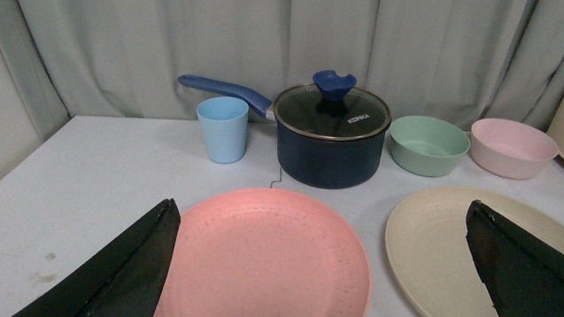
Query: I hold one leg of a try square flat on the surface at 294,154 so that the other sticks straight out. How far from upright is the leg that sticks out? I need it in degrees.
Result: 86 degrees
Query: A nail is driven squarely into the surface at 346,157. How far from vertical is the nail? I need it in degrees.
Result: 86 degrees
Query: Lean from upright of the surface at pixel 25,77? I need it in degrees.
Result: 1 degree
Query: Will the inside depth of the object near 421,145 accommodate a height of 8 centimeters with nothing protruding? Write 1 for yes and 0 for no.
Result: 0
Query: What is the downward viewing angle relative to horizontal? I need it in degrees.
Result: 36 degrees
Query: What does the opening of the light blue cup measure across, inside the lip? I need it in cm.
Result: 7 centimeters
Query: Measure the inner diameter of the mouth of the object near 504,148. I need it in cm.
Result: 12 centimeters
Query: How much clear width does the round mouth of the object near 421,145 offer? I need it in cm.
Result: 12 centimeters
